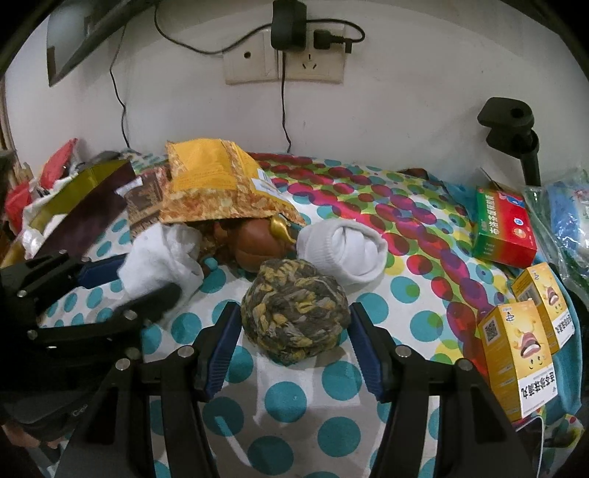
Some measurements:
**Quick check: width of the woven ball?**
1.9 inches

